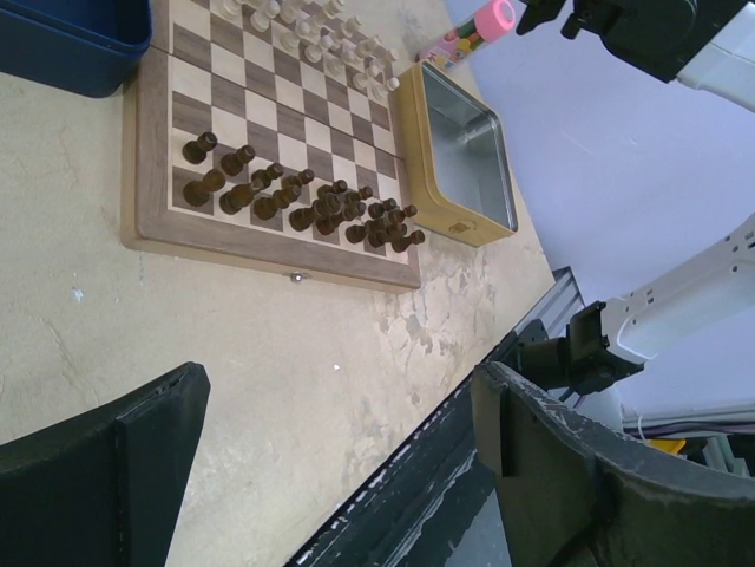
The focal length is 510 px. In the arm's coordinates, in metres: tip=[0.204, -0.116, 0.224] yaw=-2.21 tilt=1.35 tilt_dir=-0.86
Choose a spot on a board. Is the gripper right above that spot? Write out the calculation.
Board: at (227, 85)
Going straight down, the gripper lands at: (89, 443)
Error right in the picture ≈ 0.031 m
Error up in the picture ≈ 0.271 m
Picture right, in the arm's axes = (cos(yaw), sin(yaw)) = (cos(-2.21), sin(-2.21)) = (-0.597, -0.803)
Picture up, in the arm's axes = (-sin(yaw), cos(yaw)) = (0.803, -0.597)
Move = error right × picture right + error up × picture up = 0.031 × (-0.597, -0.803) + 0.271 × (0.803, -0.597) = (0.199, -0.187) m
New position = tip + move = (0.204, -0.116) + (0.199, -0.187) = (0.403, -0.303) m
Length of the move = √(0.199² + (-0.187)²) = 0.273 m
Lined up (within 0.02 m)? 0.273 ≥ 0.02, so no
